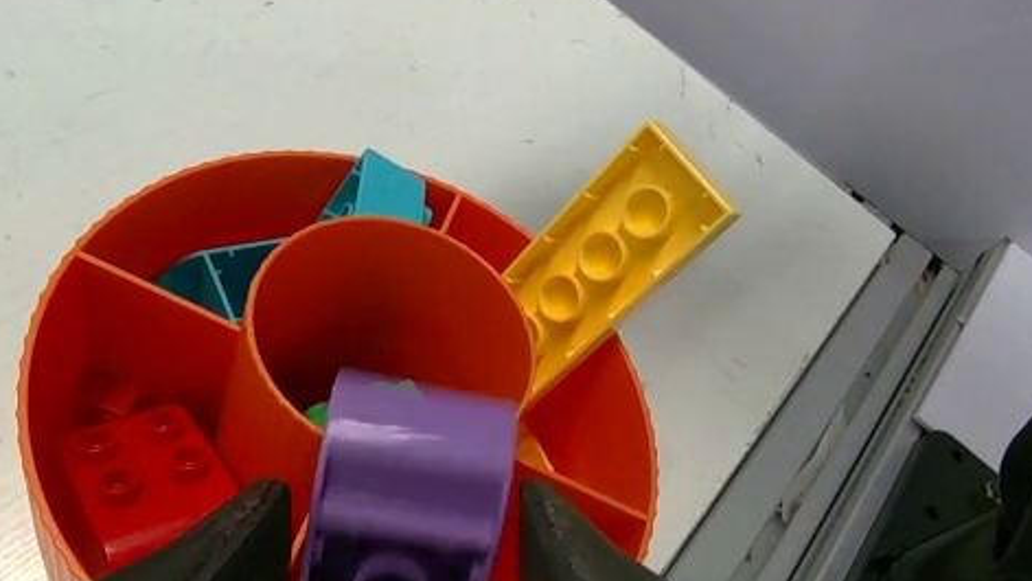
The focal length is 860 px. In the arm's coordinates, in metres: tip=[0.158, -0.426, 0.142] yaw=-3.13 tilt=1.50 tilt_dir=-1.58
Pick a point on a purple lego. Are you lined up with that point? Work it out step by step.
Purple lego: pixel (413, 483)
Spot straight below the gripper: (401, 495)
Error right in the picture ≈ -0.001 m
Error up in the picture ≈ -0.001 m
Picture right, in the arm's axes = (cos(yaw), sin(yaw)) = (cos(-3.13), sin(-3.13)) = (-1.000, -0.012)
Picture up, in the arm's axes = (-sin(yaw), cos(yaw)) = (0.012, -1.000)
Move = error right * picture right + error up * picture up = -0.001 * (-1.000, -0.012) + (-0.001) * (0.012, -1.000) = (0.001, 0.001) m
New position = tip + move = (0.158, -0.426) + (0.001, 0.001) = (0.159, -0.425) m
Length of the move = sqrt(0.001^2 + 0.001^2) = 0.001 m
Lined up (within 0.02 m)? 0.001 < 0.02, so yes
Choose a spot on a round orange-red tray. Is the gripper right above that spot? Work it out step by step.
Round orange-red tray: pixel (388, 297)
Spot straight below the gripper: (401, 495)
Error right in the picture ≈ 0.003 m
Error up in the picture ≈ 0.068 m
Picture right, in the arm's axes = (cos(yaw), sin(yaw)) = (cos(-3.13), sin(-3.13)) = (-1.000, -0.012)
Picture up, in the arm's axes = (-sin(yaw), cos(yaw)) = (0.012, -1.000)
Move = error right * picture right + error up * picture up = 0.003 * (-1.000, -0.012) + 0.068 * (0.012, -1.000) = (-0.002, -0.068) m
New position = tip + move = (0.158, -0.426) + (-0.002, -0.068) = (0.156, -0.494) m
Length of the move = sqrt((-0.002)^2 + (-0.068)^2) = 0.068 m
Lined up (within 0.02 m)? 0.068 >= 0.02, so no
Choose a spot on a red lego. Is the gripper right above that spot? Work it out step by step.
Red lego: pixel (150, 476)
Spot straight below the gripper: (401, 495)
Error right in the picture ≈ -0.044 m
Error up in the picture ≈ 0.027 m
Picture right, in the arm's axes = (cos(yaw), sin(yaw)) = (cos(-3.13), sin(-3.13)) = (-1.000, -0.012)
Picture up, in the arm's axes = (-sin(yaw), cos(yaw)) = (0.012, -1.000)
Move = error right * picture right + error up * picture up = -0.044 * (-1.000, -0.012) + 0.027 * (0.012, -1.000) = (0.044, -0.026) m
New position = tip + move = (0.158, -0.426) + (0.044, -0.026) = (0.202, -0.452) m
Length of the move = sqrt(0.044^2 + (-0.026)^2) = 0.051 m
Lined up (within 0.02 m)? 0.051 >= 0.02, so no
